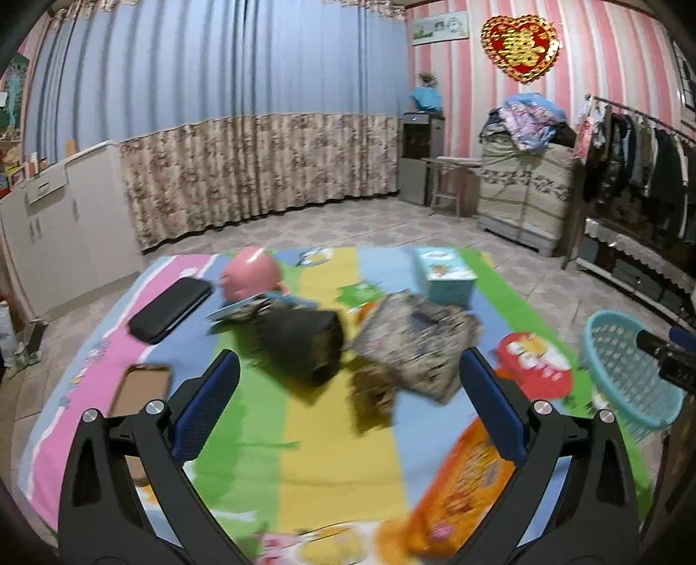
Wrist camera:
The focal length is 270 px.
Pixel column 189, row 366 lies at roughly 0.260m from the camera.
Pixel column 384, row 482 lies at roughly 0.162m from the camera.
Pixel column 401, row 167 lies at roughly 2.827m from the camera.
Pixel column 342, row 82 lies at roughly 2.174m from the camera.
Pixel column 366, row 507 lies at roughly 0.143m from the camera.
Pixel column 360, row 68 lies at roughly 2.176m from the camera.
